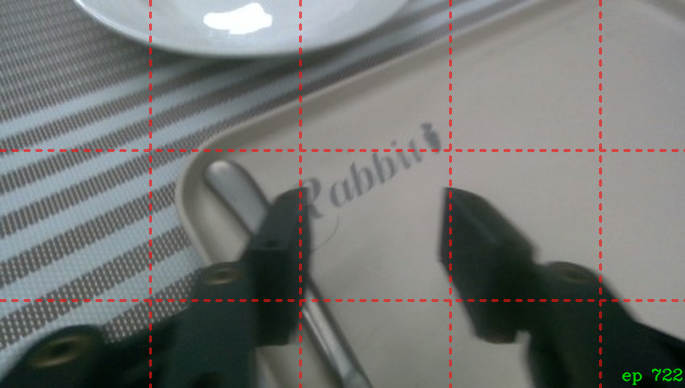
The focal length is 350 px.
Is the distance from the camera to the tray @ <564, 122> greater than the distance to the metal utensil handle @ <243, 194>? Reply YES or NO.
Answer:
YES
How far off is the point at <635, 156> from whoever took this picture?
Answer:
Maybe 0.190 m.
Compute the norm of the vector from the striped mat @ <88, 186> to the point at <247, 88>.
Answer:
That's roughly 0.092 m.
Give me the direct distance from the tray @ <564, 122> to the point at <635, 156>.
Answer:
Somewhere around 0.040 m.
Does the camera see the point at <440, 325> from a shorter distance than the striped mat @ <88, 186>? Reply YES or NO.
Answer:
YES
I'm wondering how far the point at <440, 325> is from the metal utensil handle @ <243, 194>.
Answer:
Best guess: 0.098 m.
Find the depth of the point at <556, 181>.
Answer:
About 0.175 m from the camera.
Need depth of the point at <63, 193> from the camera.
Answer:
Somewhere near 0.152 m.
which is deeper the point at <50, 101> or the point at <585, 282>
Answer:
The point at <50, 101> is the more distant one.
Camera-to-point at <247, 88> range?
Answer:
Close to 0.195 m.
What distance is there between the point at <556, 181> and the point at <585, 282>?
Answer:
That's roughly 0.128 m.
